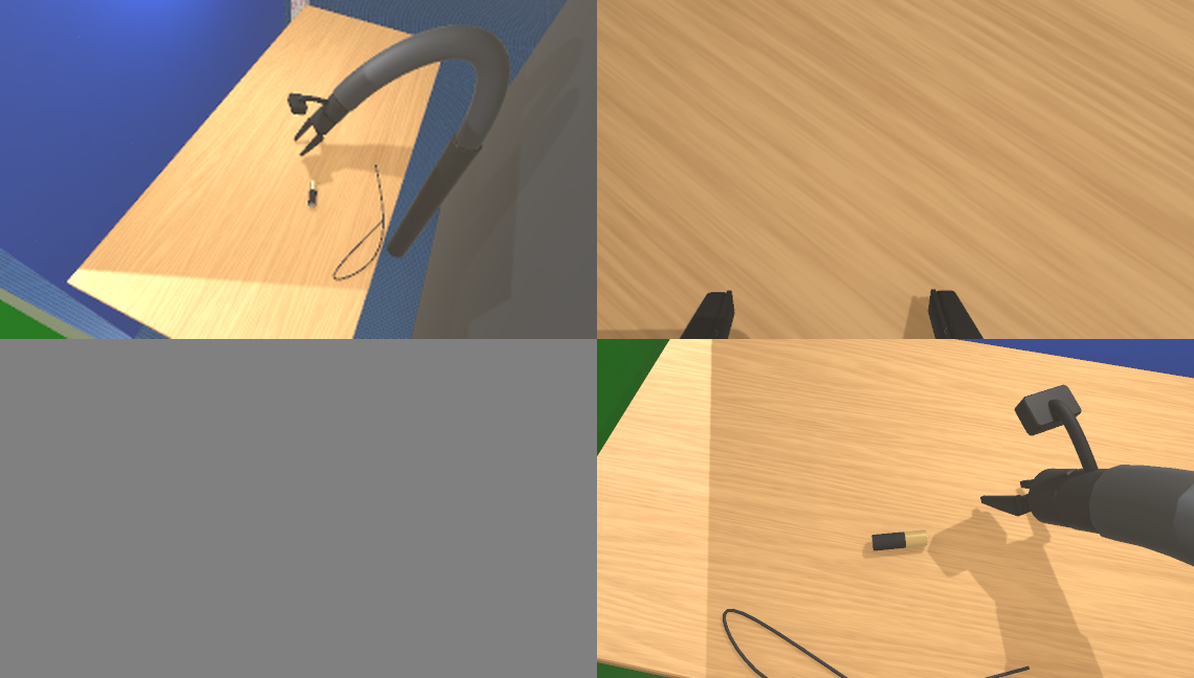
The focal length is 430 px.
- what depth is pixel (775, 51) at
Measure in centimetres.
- 16.8 cm
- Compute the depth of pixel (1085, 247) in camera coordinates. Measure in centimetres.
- 15.3 cm
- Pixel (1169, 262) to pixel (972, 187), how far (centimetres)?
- 6.6 cm
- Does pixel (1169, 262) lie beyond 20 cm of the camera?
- no
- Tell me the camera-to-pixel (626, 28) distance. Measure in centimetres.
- 16.9 cm
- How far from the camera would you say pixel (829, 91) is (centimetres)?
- 16.4 cm
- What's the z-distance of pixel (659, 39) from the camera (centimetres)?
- 16.8 cm
